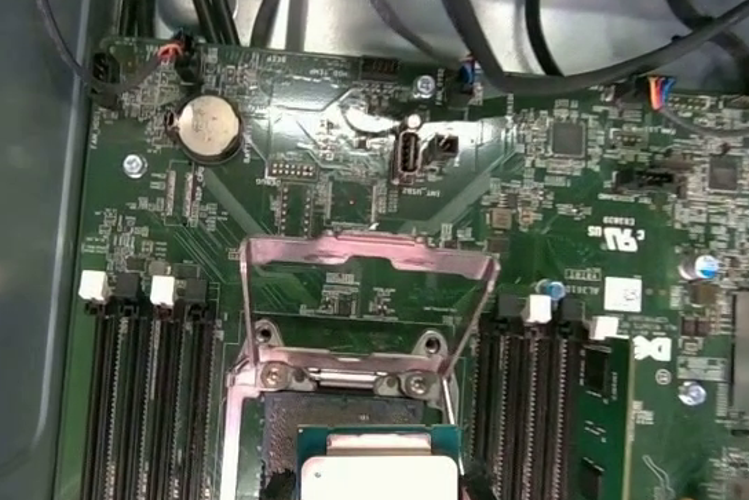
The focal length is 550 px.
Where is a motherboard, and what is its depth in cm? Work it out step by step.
Location: (380, 214)
Endpoints: (72, 314), (735, 314)
Span in the image = 735 - 72 = 663 px
True span: about 22.7 cm
Distance = focal length * true span / span in the image = 550 * 22.7 / 663 = 18.8 cm
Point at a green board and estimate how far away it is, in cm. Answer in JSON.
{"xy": [528, 196], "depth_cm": 18.9}
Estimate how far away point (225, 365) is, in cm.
17.8
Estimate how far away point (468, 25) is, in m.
0.147
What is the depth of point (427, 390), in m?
0.177
